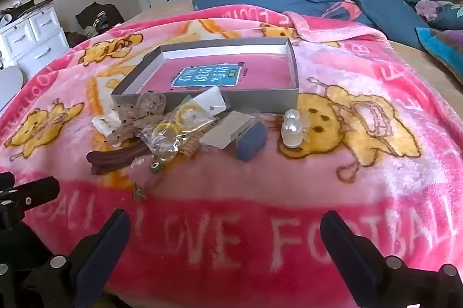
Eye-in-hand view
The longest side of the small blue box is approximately 5 cm.
